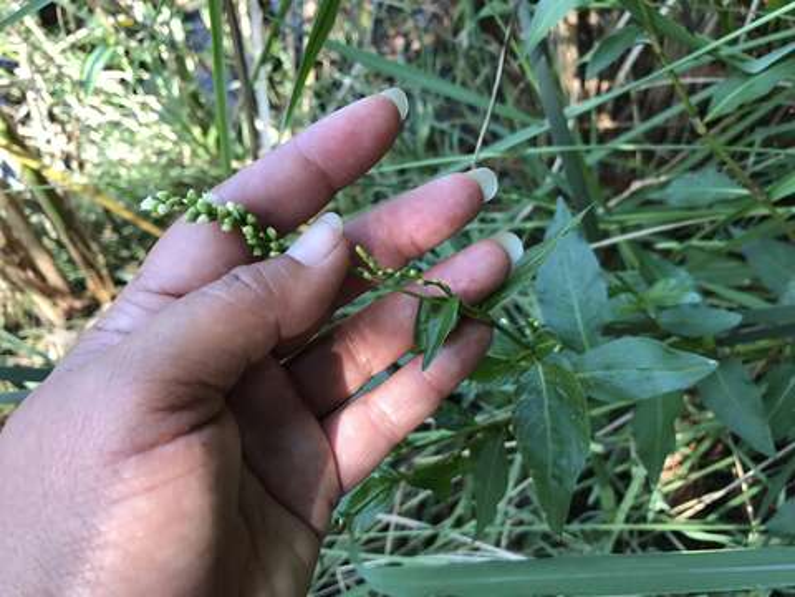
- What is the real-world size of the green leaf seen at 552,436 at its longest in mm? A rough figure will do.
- Roughly 47 mm.
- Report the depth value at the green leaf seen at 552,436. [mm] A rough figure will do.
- Roughly 352 mm.
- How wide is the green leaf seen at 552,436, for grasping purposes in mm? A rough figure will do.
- Roughly 21 mm.
